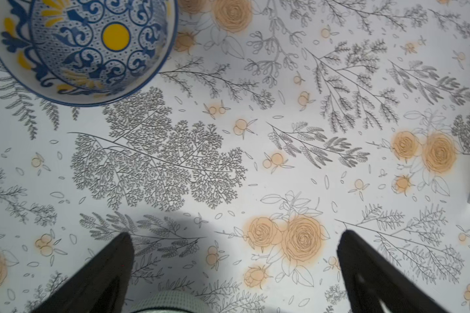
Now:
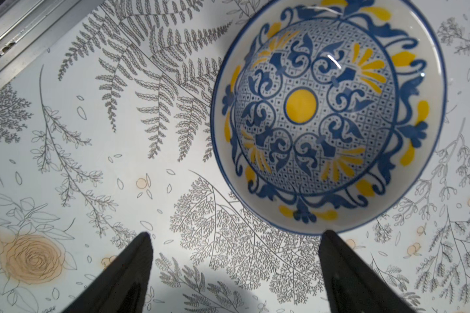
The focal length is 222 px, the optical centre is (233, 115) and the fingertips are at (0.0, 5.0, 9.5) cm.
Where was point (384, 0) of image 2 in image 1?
out of view
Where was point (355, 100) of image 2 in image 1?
[148, 8]
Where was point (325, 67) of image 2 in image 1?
[115, 1]
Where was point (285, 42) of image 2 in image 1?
out of view
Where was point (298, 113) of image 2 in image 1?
[117, 42]
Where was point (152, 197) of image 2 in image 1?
[50, 169]
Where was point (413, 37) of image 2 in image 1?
out of view
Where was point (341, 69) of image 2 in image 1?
out of view
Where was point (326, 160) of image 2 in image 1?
[151, 60]
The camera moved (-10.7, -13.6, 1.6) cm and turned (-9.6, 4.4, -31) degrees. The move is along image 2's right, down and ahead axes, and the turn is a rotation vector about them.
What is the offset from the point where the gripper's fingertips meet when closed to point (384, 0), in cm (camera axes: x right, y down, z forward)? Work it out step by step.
Same point in image 1: out of view, so can't triangulate
Depth ~ 10.4 cm
Right of the camera ~ 7.1 cm
Down from the camera ~ -5.1 cm
From the fingertips = (right, down, depth) - fingertips = (7.1, -5.1, 10.4) - (0.0, 5.0, 9.5) = (7.1, -10.1, 0.9) cm
Would the fingertips close on that exact spot? no
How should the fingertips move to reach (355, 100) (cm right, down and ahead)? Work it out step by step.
Same point in image 1: (148, 8)
Lens distortion: small
Corrected for the turn = (148, 8) rotated by (9.6, -4.4, 31) degrees = (206, -83)
Parallax in y = -83 - 100 = -183 px
Pixels from centre = -83 - 115 = -198 px
Depth = (focal length * move down - pixels from centre * move ahead) / parallax = (222 * (-13.6) - (-198) * 1.6) / (-183) = (-3019.2 - (-316.8)) / (-183) = -2702.4 / (-183) = 14.8 cm
Right of the camera = (x - centre x) * depth / focal length = (355 - 233) * 14.8 / 222 = 8.1 cm
Down from the camera = (y - centre y) * depth / focal length = (100 - 115) * 14.8 / 222 = -1.0 cm
From the fingertips = (right, down, depth) - fingertips = (8.1, -1.0, 14.8) - (0.0, 5.0, 9.5) = (8.1, -6.0, 5.3) cm
Would the fingertips close on that exact spot? no
